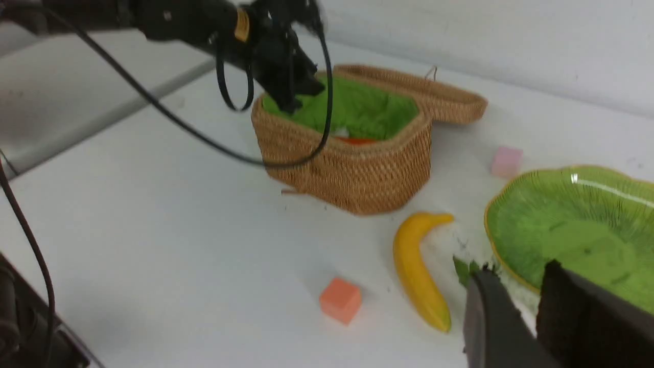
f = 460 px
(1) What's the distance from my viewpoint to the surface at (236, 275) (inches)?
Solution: I'd say 24.7 in.
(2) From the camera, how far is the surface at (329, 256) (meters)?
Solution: 0.631 m, roughly.
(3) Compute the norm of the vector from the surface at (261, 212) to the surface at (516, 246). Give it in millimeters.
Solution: Around 370 mm, point to point.
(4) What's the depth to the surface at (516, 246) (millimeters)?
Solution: The camera is 593 mm from the surface at (516, 246).
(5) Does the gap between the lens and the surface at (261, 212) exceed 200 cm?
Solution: no
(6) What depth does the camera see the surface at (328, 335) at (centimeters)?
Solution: Estimated at 54.1 cm.
